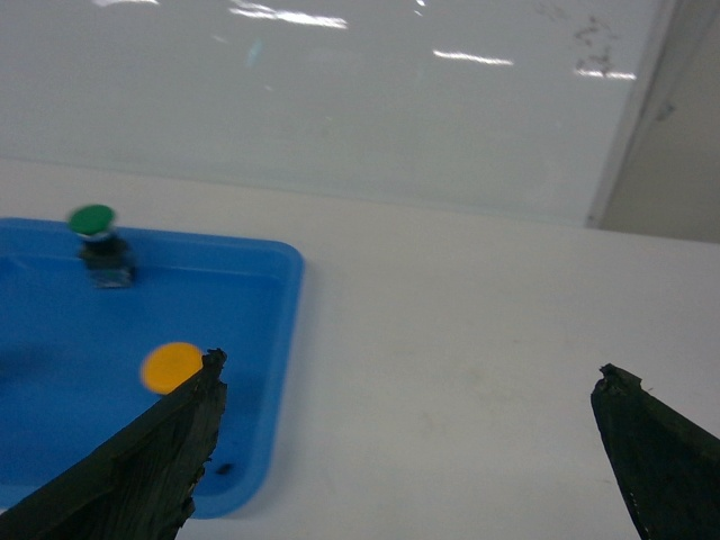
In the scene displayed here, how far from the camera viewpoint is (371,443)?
345 mm

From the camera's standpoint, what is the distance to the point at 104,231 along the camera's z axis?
37.9cm

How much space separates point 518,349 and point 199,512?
0.30 m

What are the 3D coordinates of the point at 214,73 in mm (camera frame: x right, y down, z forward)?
(-181, -245, 529)

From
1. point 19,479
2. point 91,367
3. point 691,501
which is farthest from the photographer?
point 91,367

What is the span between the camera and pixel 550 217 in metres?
0.60

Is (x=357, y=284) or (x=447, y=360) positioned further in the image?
(x=357, y=284)

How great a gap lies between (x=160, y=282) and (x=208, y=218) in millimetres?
111

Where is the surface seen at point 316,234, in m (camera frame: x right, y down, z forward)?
(-0.057, -0.052, 0.513)

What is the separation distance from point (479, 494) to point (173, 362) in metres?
0.23

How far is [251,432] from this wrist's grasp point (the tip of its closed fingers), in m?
0.27

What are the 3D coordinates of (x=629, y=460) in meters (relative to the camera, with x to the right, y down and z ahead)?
(0.051, 0.035, 0.087)

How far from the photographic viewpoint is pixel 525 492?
1.088 ft

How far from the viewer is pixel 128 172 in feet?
1.93

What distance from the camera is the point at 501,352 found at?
1.382ft

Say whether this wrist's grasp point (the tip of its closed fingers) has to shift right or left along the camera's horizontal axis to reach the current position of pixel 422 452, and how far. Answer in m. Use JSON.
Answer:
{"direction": "right", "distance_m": 0.034}

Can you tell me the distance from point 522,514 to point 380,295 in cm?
22.7

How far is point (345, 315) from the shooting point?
431 mm

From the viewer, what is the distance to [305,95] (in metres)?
0.54

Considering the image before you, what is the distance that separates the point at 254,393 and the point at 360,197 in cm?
31.8

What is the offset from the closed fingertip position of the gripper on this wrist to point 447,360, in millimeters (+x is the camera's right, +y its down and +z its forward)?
(64, 51, 307)

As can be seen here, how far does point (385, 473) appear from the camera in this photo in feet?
1.08

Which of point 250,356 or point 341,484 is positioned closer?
point 341,484

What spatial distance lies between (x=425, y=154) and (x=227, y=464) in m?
0.42

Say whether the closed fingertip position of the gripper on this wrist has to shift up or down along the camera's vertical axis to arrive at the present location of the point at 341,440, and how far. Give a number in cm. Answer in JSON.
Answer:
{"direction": "down", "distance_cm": 10.0}

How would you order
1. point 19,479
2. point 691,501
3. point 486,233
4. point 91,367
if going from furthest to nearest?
point 486,233 > point 91,367 > point 19,479 > point 691,501

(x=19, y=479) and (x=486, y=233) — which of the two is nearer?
(x=19, y=479)
